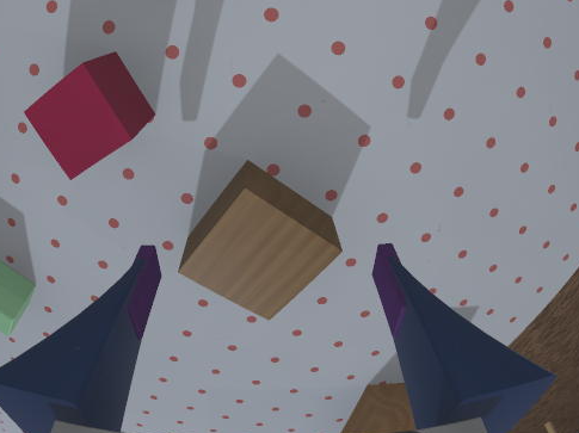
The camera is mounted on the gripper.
I want to know how far the block located at (259, 243) is from the camera. (Unit: inches)
6

Of point (179, 322) and point (257, 431), is the latter farther from the camera? Write 1 for yes and 0 for no.
1

What's the depth of point (549, 143) in this frame? (Unit: inches)
6

please estimate depth for point (448, 24)
(Unit: inches)
5

